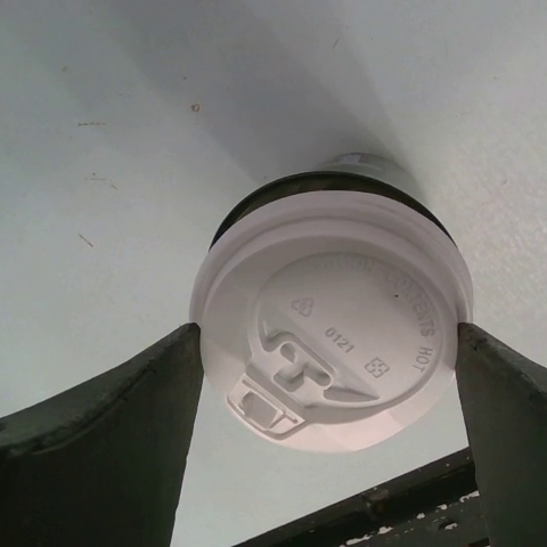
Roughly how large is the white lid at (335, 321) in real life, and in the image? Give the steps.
Actual size: about 7.9 cm
Opposite edges: (194, 321), (458, 321)
Size in the image = 458 - 194 = 264 px
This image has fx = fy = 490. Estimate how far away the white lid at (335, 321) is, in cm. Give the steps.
Distance = focal length * actual size / size in the image = 490 * 7.9 / 264 = 14.7 cm
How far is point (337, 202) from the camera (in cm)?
13.8
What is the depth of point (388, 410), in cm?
15.4
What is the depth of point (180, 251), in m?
0.272
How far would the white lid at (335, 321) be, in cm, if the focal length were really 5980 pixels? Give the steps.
Distance = focal length * actual size / size in the image = 5980 * 7.9 / 264 = 178.9 cm
